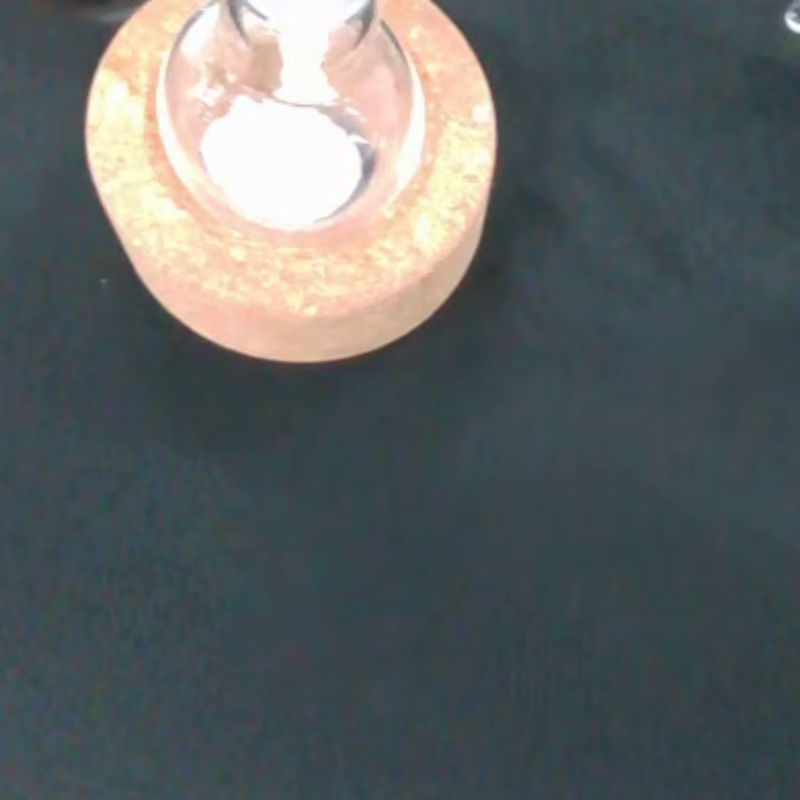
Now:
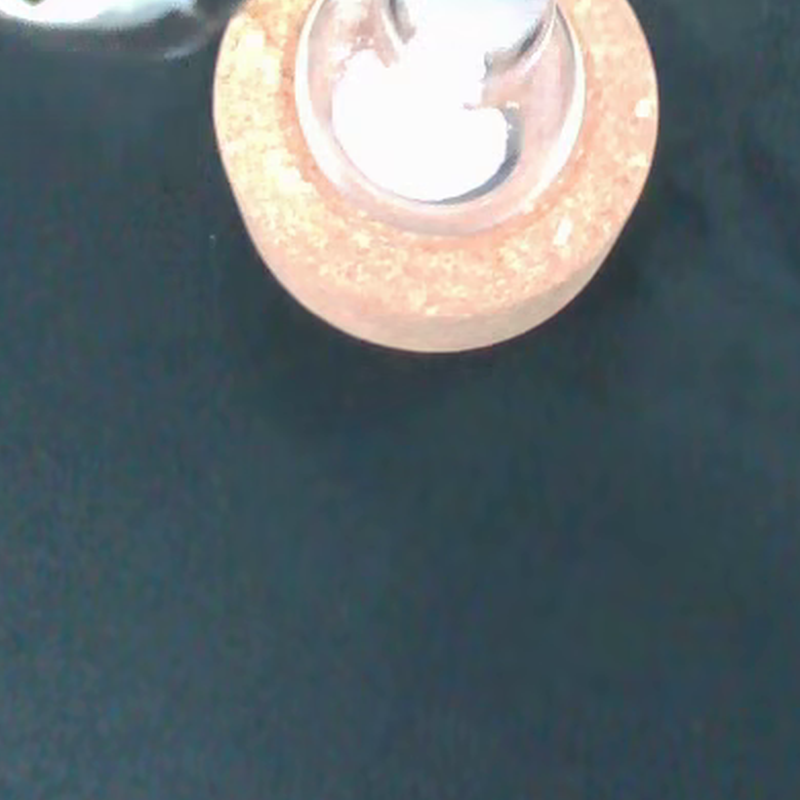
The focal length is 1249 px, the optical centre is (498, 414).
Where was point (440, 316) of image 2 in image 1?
[319, 316]
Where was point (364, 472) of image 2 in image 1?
[270, 479]
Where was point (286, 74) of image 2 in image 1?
[151, 118]
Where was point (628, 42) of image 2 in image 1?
[459, 58]
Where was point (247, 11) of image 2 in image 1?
[109, 66]
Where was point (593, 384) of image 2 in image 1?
[474, 374]
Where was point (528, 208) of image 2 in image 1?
[387, 212]
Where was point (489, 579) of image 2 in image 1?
[399, 562]
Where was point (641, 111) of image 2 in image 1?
[478, 116]
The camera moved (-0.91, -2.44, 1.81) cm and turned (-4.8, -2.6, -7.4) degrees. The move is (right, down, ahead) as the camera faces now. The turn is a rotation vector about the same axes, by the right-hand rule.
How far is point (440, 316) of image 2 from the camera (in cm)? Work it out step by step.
Match in image 1: (319, 316)
Lens distortion: small
Corrected for the turn = (319, 316) rotated by (4.8, 2.6, 7.4) degrees = (396, 192)
Parallax in y = 192 − 316 = -124 px
Pixels from centre = 192 − 414 = -222 px
Depth = (focal length × move down − pixels from centre × move ahead) / parallax = (1249 × (-2.44) − (-222) × 1.81) / (-124) = (-3047.56 − (-401.82)) / (-124) = -2645.74 / (-124) = 21.3 cm
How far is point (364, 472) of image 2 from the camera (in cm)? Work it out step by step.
Match in image 1: (270, 479)
Lens distortion: small
Corrected for the turn = (270, 479) rotated by (4.8, 2.6, 7.4) degrees = (328, 348)
Parallax in y = 348 − 472 = -124 px
Pixels from centre = 348 − 414 = -66 px
Depth = (focal length × move down − pixels from centre × move ahead) / parallax = (1249 × (-2.44) − (-66) × 1.81) / (-124) = (-3047.56 − (-119.46)) / (-124) = -2928.1 / (-124) = 23.6 cm
